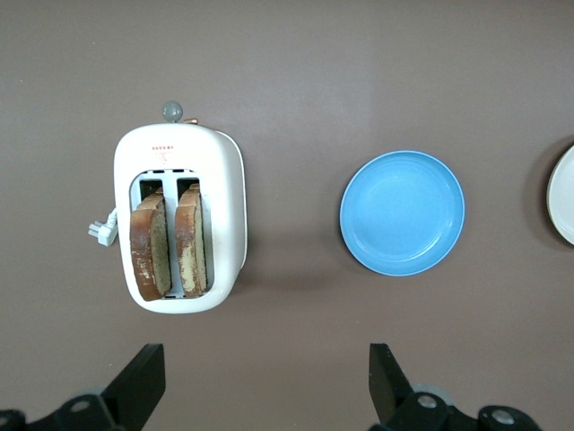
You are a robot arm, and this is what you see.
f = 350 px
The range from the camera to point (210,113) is 21 inches.
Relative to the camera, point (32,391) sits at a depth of 23 inches.
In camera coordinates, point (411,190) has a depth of 22 inches.
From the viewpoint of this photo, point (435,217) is 22 inches away.
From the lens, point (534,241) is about 23 inches away.
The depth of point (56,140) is 21 inches.
